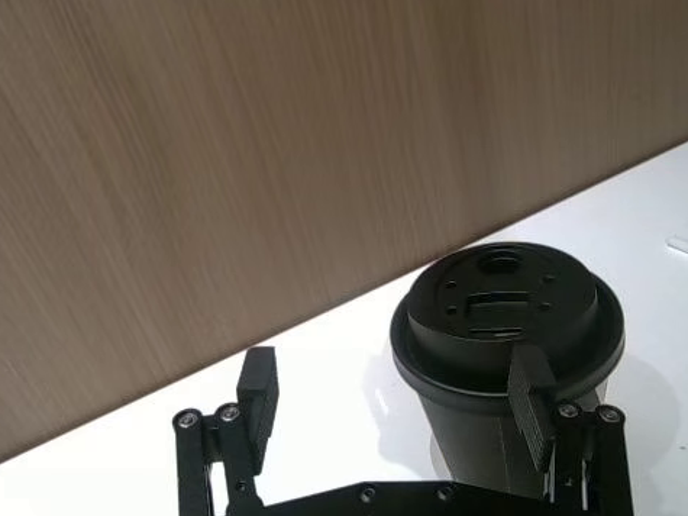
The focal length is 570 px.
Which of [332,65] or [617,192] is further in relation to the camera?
[617,192]

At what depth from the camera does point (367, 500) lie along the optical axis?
0.119 meters

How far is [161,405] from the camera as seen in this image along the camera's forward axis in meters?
0.374

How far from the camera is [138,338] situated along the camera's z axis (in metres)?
0.367

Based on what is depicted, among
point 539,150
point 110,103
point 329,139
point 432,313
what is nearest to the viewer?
point 432,313

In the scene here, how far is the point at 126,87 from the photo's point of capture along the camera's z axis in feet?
0.994

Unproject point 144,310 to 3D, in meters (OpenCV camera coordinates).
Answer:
(-0.123, 0.032, 0.361)

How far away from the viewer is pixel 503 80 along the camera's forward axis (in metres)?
0.393

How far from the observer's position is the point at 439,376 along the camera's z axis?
0.653 feet

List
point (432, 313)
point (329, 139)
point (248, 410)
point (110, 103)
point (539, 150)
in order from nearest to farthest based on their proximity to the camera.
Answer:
point (248, 410), point (432, 313), point (110, 103), point (329, 139), point (539, 150)

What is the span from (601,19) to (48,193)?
390 mm

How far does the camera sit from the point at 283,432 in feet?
1.064

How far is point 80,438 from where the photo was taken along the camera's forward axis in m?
0.359

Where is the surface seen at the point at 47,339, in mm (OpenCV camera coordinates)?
(-173, 47, 344)

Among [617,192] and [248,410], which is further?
[617,192]

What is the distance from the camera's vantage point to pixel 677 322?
0.326m

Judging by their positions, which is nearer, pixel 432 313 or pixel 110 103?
pixel 432 313

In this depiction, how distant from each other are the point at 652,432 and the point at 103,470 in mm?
295

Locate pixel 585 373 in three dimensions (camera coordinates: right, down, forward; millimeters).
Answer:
(81, 38, 187)

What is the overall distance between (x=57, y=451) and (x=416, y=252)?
10.48 inches

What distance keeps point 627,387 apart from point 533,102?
0.715 feet

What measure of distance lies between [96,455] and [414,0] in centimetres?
33.3

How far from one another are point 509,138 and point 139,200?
26.1 centimetres
